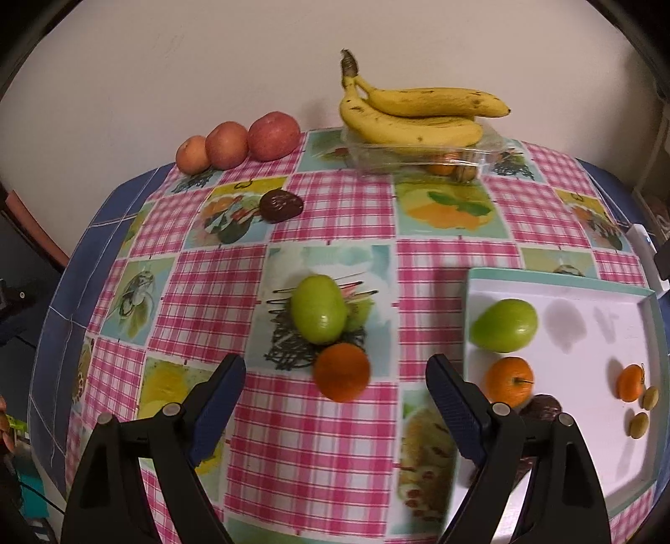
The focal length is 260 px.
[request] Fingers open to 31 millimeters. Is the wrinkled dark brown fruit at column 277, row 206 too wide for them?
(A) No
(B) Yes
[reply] B
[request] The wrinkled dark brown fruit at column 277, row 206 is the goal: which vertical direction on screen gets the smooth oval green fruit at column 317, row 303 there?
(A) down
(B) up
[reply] B
